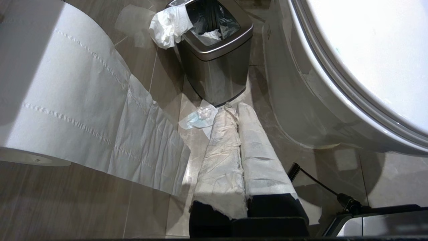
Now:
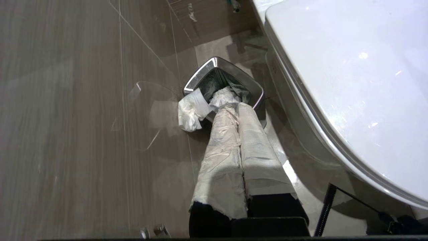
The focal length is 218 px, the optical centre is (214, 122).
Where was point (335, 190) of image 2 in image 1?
[298, 170]
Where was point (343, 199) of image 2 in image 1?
[303, 182]
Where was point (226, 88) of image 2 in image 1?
[214, 32]
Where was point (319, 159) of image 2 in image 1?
[290, 134]
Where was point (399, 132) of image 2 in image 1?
[401, 54]
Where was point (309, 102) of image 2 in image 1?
[306, 10]
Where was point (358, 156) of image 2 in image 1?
[350, 68]
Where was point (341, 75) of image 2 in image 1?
out of view
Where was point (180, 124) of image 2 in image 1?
[150, 30]
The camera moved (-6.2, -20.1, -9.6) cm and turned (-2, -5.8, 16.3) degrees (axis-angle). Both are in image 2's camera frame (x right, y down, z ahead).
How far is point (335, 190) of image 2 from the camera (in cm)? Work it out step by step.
Same point in image 1: (298, 170)
Lens distortion: small
Corrected for the turn = (298, 170) rotated by (2, 5.8, -16.3) degrees = (333, 135)
Parallax in y = 135 − 190 = -55 px
Pixels from centre = 135 − 122 = 13 px
Depth = (focal length × move down − pixels from centre × move ahead) ÷ parallax = (218 × (-20.1) − 13 × (-9.6)) ÷ (-55) = (-4381.8 − (-124.8)) ÷ (-55) = -4257 ÷ (-55) = 77.4 cm
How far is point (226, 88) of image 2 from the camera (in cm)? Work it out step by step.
Same point in image 1: (214, 32)
Lens distortion: small
Corrected for the turn = (214, 32) rotated by (2, 5.8, -16.3) degrees = (209, 24)
Parallax in y = 24 − 88 = -64 px
Pixels from centre = 24 − 122 = -98 px
Depth = (focal length × move down − pixels from centre × move ahead) ÷ parallax = (218 × (-20.1) − (-98) × (-9.6)) ÷ (-64) = (-4381.8 − 940.8) ÷ (-64) = -5322.6 ÷ (-64) = 83.2 cm
